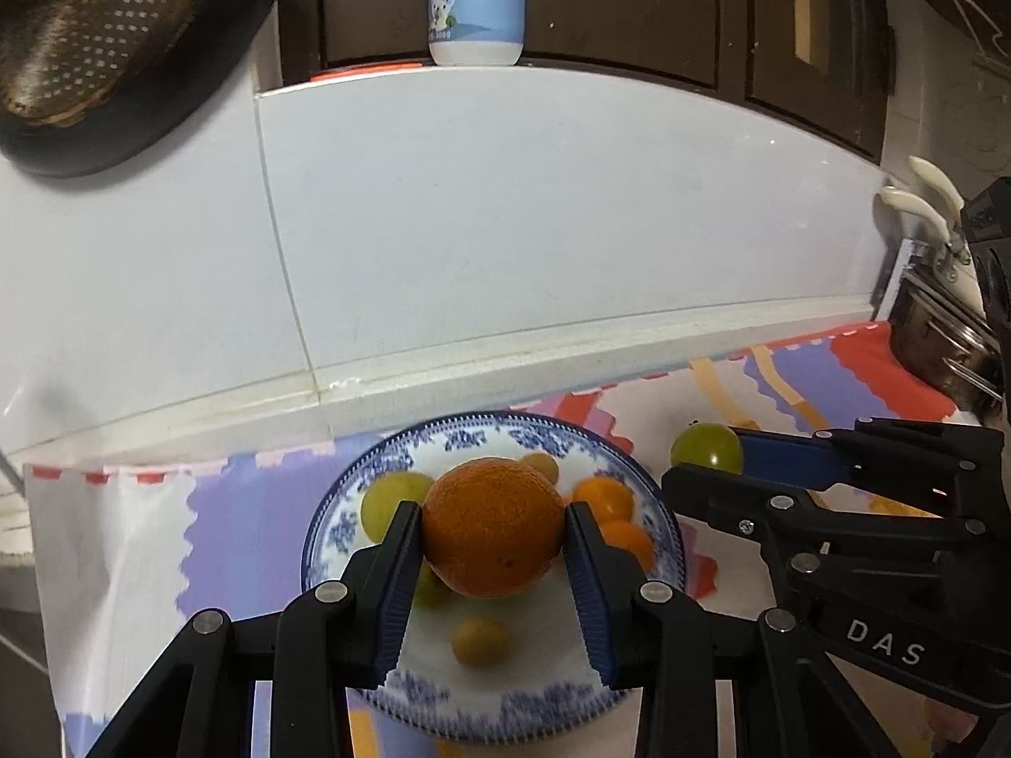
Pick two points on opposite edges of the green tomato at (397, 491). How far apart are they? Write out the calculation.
Actual size ≈ 4.2 cm
Endpoints: (362, 526), (417, 472)
Size in pixels = √((417 − 362)² + (526 − 472)²) = 77 px
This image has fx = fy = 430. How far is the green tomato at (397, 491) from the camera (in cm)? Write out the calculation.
Distance = focal length × actual size ÷ size in pixels = 430 × 4.2 ÷ 77 = 23.5 cm
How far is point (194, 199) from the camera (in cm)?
17.9
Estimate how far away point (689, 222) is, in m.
0.29
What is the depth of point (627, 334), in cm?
33.4
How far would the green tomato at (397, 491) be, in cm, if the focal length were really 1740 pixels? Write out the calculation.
Distance = focal length × actual size ÷ size in pixels = 1740 × 4.2 ÷ 77 = 94.9 cm
